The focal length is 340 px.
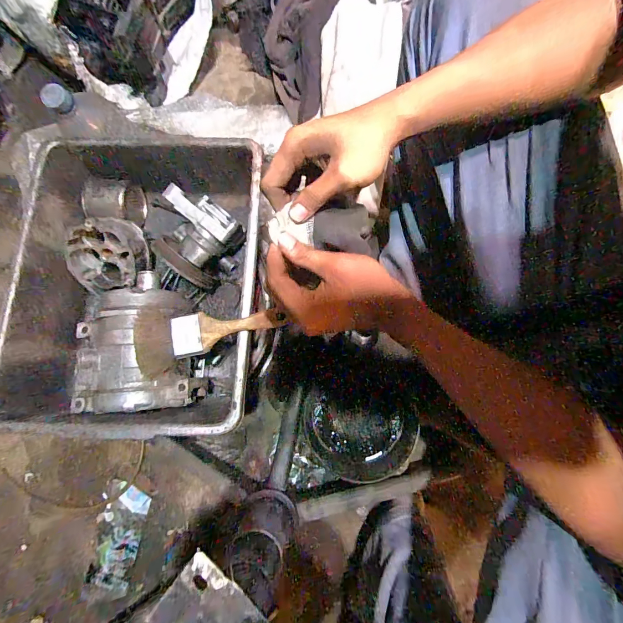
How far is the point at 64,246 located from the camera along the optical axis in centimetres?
49.6

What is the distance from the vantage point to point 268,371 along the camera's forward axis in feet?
2.265

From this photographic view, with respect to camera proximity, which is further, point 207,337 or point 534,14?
point 207,337

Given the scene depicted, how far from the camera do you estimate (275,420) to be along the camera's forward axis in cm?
66.2

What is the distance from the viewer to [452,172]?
0.387 m

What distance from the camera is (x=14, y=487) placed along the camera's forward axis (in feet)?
2.184

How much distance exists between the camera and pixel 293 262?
29.8 centimetres

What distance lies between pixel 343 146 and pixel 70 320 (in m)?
0.442

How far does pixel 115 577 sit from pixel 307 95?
40.28 inches

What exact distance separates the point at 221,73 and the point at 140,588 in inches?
41.95

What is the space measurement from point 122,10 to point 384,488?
3.297ft

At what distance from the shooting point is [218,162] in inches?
21.49

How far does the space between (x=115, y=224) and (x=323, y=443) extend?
0.502 meters

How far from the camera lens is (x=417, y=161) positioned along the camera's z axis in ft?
1.273

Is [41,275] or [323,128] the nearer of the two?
[323,128]

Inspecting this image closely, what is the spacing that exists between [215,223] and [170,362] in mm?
196

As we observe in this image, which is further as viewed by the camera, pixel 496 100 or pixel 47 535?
pixel 47 535

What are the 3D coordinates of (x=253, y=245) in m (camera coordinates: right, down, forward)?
(-0.072, -0.085, 0.437)

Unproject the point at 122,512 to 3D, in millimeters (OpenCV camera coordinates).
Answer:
(-330, 354, 634)

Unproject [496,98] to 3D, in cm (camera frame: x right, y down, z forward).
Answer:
(16.3, -18.7, 28.6)

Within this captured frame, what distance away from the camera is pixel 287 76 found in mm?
765

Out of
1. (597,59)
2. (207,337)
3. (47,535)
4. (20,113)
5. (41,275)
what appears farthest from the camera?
(20,113)

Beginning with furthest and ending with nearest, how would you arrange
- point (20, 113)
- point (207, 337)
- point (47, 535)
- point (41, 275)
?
point (20, 113)
point (47, 535)
point (41, 275)
point (207, 337)
